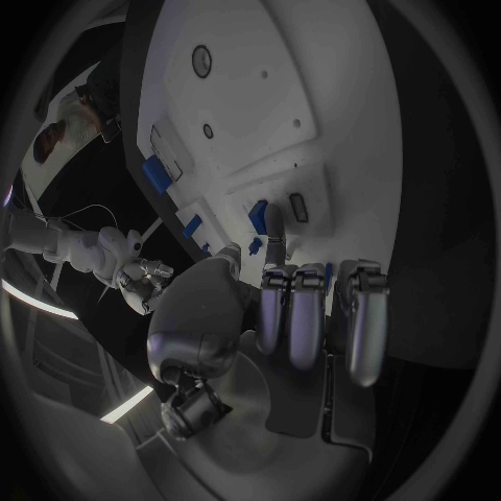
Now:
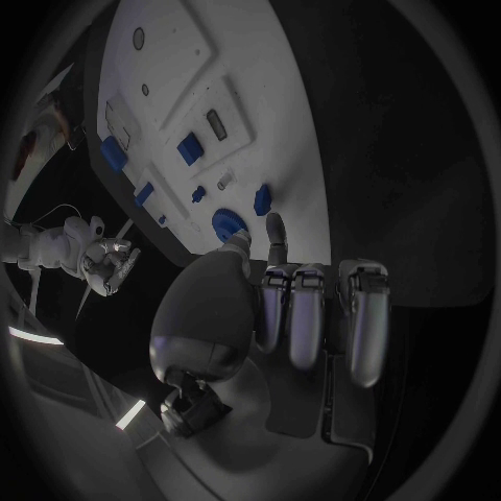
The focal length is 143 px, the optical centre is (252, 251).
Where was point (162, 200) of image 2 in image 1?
[209, 234]
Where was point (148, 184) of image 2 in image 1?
[197, 216]
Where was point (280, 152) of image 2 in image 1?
[354, 248]
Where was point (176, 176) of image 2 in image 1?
[231, 221]
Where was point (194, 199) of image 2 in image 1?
[251, 252]
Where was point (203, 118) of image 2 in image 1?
[284, 195]
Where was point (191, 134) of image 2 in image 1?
[264, 201]
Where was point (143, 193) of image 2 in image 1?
[191, 225]
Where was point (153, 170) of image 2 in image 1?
[205, 207]
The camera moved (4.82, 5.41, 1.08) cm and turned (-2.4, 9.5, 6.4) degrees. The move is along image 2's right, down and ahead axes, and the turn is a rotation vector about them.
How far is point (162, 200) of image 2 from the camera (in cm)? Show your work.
Match in image 1: (209, 234)
Lens distortion: too large to triangulate
Depth by eye ~ 24.2 cm
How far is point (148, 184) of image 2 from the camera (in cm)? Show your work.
Match in image 1: (197, 216)
Lens distortion: too large to triangulate
Depth by eye ~ 21.0 cm
